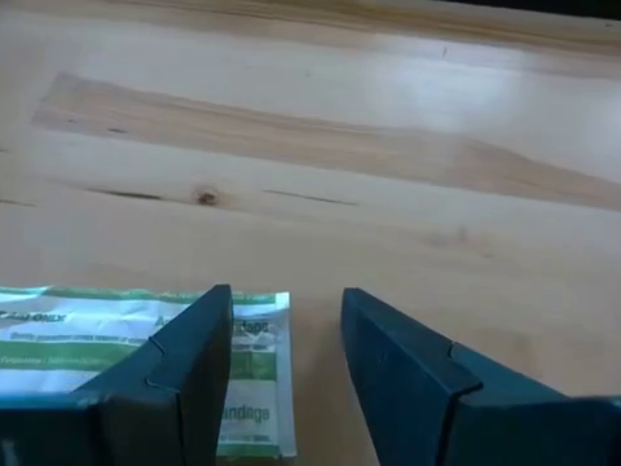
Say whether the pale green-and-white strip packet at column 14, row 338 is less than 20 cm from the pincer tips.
Yes
